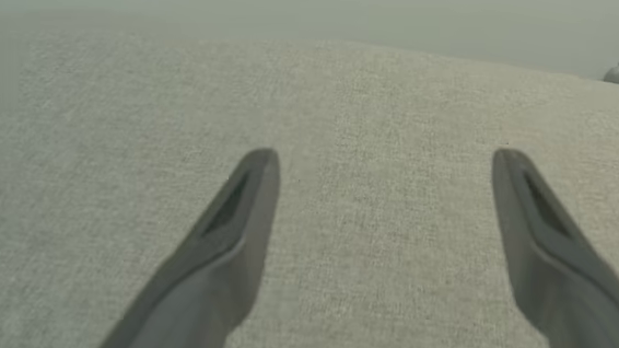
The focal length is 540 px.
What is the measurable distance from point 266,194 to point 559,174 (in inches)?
8.84

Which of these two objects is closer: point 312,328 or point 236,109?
point 312,328

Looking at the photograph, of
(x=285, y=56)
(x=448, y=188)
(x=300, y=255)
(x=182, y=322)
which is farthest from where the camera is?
(x=285, y=56)

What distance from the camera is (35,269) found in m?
0.221

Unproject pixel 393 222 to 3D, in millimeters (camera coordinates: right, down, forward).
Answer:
(38, 22, 242)

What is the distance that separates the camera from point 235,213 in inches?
3.58

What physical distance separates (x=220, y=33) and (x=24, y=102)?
0.445ft

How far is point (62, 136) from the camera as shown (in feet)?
0.930

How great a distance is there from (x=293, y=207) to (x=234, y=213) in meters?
0.157

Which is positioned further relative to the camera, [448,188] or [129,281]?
[448,188]

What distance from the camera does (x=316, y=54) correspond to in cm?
37.2

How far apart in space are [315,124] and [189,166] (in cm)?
7.2

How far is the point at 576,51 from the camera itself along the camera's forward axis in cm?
66.6

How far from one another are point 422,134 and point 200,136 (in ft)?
0.393

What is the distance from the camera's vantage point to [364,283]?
21.7cm

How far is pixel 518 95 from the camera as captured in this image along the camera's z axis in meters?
0.343

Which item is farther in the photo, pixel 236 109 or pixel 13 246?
pixel 236 109

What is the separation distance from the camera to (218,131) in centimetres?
28.8

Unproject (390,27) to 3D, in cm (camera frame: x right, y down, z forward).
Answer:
(10.8, -19.3, 68.7)

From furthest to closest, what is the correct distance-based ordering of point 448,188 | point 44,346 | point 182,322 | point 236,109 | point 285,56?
1. point 285,56
2. point 236,109
3. point 448,188
4. point 44,346
5. point 182,322

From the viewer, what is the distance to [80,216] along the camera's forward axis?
0.796 feet

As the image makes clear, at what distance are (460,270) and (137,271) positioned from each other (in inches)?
5.16

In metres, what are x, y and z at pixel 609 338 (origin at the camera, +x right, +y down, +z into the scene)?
(0.038, 0.021, 0.064)
